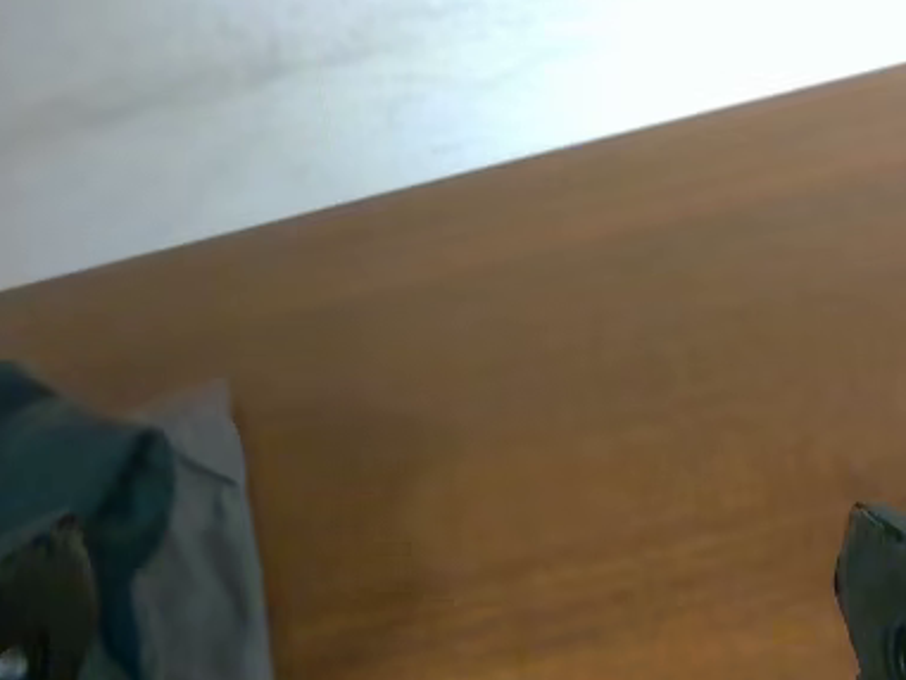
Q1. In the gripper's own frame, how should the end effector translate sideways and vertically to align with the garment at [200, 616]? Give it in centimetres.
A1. left by 10.5 centimetres and down by 18.0 centimetres

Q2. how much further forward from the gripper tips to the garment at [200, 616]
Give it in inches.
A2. roughly 5.5 inches

